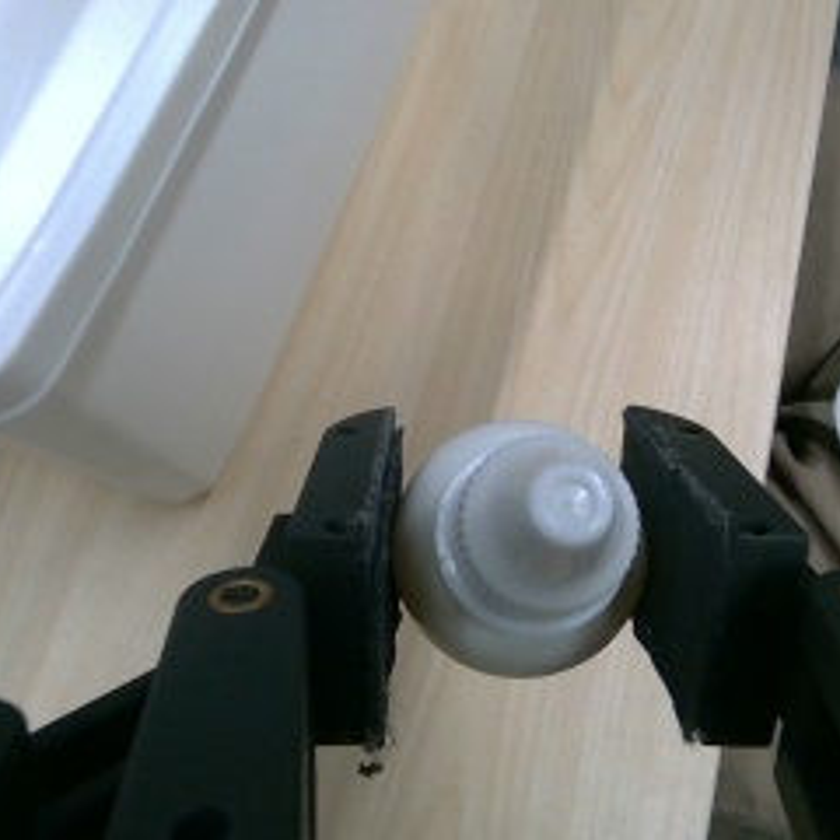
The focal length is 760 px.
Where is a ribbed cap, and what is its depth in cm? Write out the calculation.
Location: (519, 540)
Endpoints: (542, 435), (542, 628)
Apparent span = 628 - 435 = 193 px
Real span ≈ 2.1 cm
Depth = focal length · real span / apparent span = 760 · 2.1 / 193 = 8.3 cm
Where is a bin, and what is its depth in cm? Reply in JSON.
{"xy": [54, 264], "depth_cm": 10.6}
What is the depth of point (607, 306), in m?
0.242
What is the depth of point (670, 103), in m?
0.263
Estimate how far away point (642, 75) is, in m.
0.266
